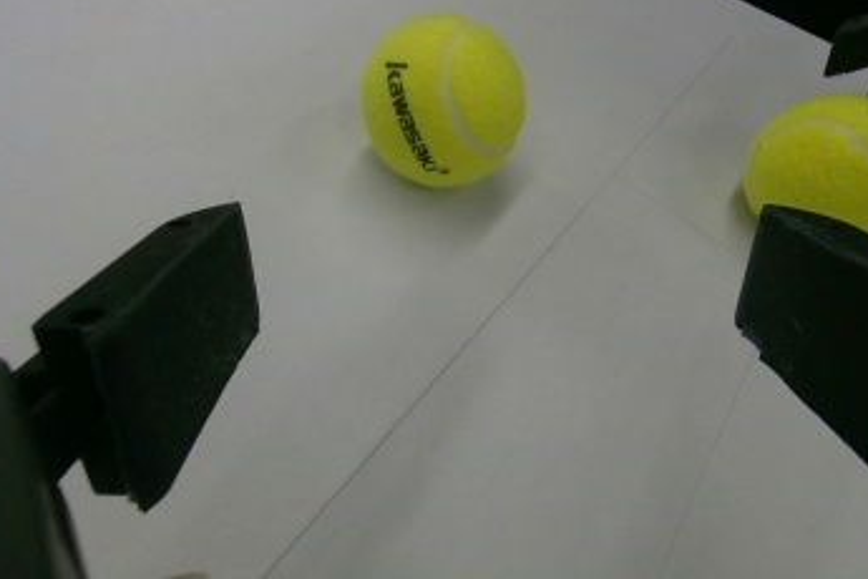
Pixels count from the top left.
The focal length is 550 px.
the yellow tennis ball at (441, 79) width estimate: 0.061 m
viewer distance to the yellow tennis ball at (441, 79): 0.190 m
